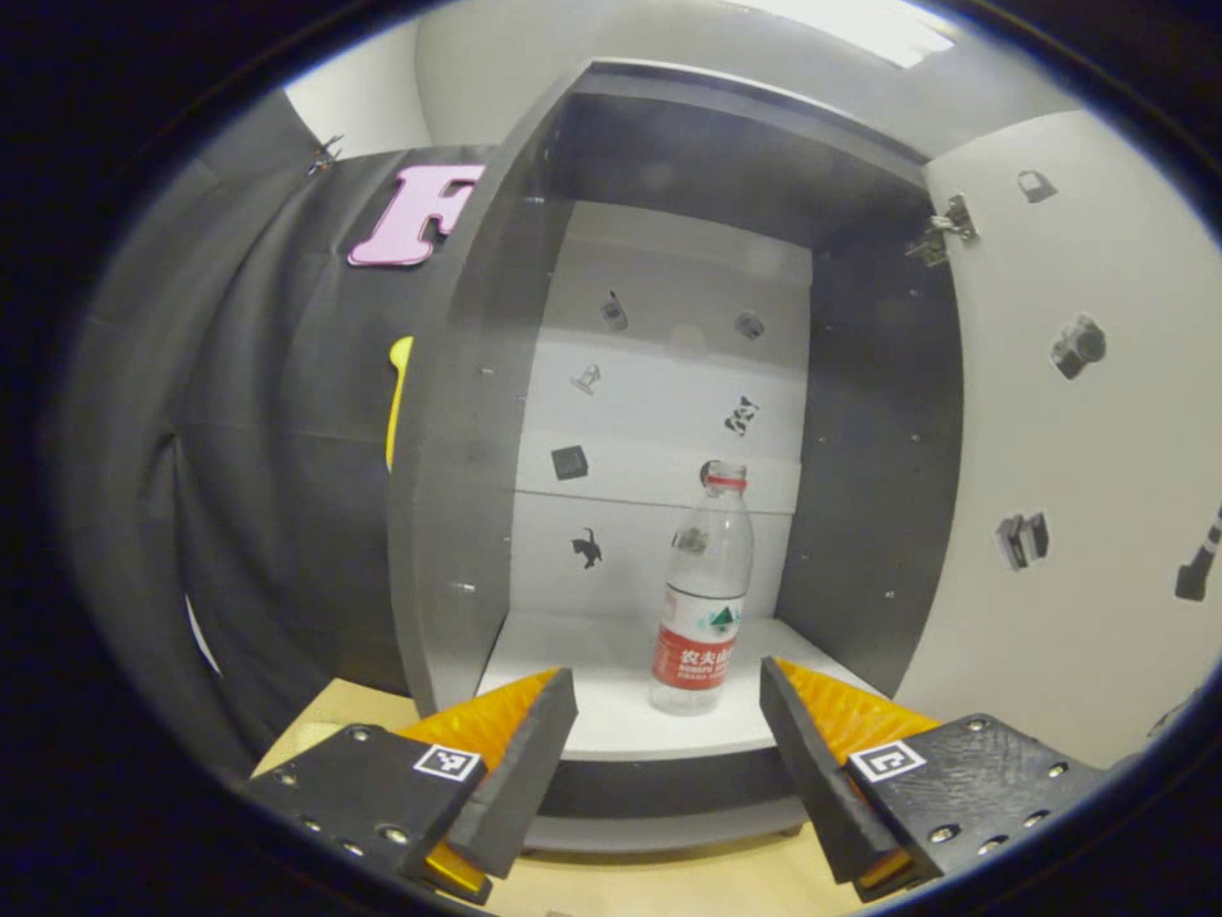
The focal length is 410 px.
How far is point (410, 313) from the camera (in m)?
0.518
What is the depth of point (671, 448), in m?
0.462
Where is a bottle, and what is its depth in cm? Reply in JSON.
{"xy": [712, 546], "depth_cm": 26.0}
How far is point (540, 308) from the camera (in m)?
0.401
